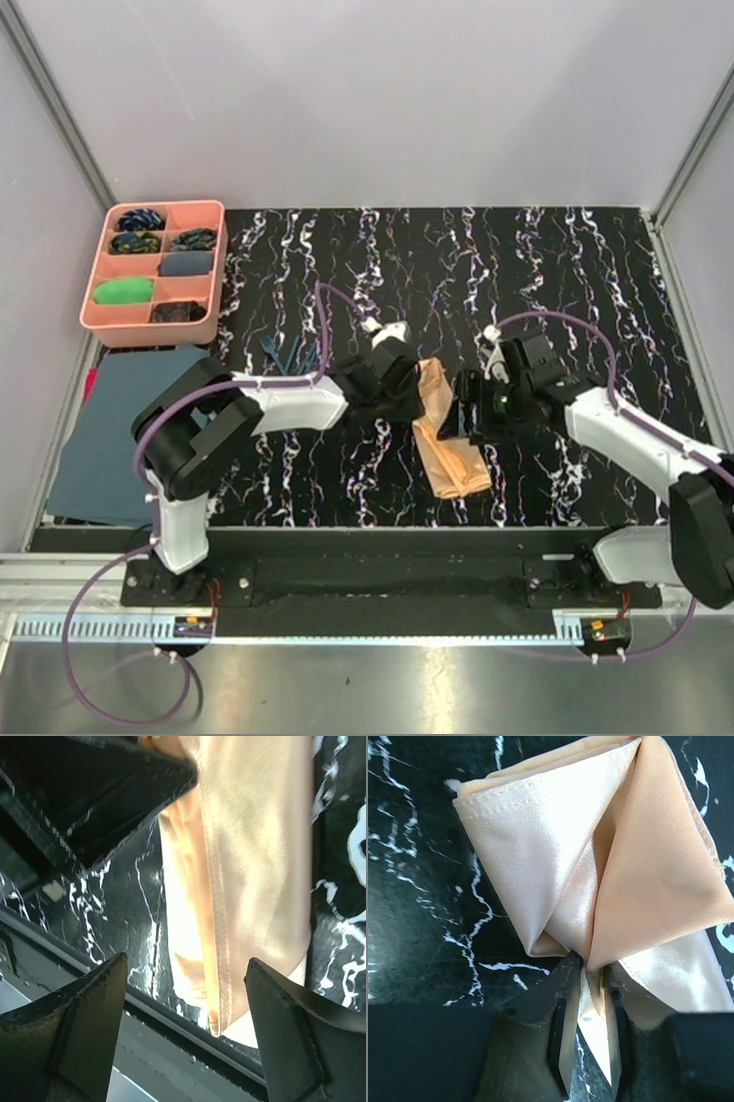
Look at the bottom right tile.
Question: What is the fingertip distance to the folded napkin near column 601, row 866 in cm? Number only.
Answer: 4.8

